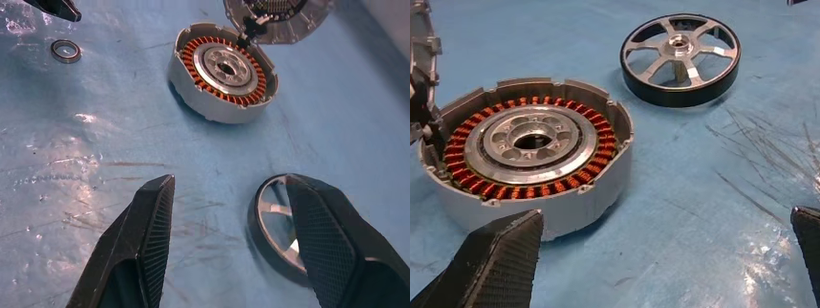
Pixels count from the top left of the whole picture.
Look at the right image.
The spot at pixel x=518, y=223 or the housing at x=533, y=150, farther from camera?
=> housing at x=533, y=150
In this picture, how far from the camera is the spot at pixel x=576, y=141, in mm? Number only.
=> 183
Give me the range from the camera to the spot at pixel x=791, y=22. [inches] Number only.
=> 15.6
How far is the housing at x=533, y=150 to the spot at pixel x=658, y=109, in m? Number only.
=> 0.109
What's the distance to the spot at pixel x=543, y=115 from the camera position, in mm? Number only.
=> 199
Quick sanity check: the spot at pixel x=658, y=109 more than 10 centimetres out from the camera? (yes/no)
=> Yes.
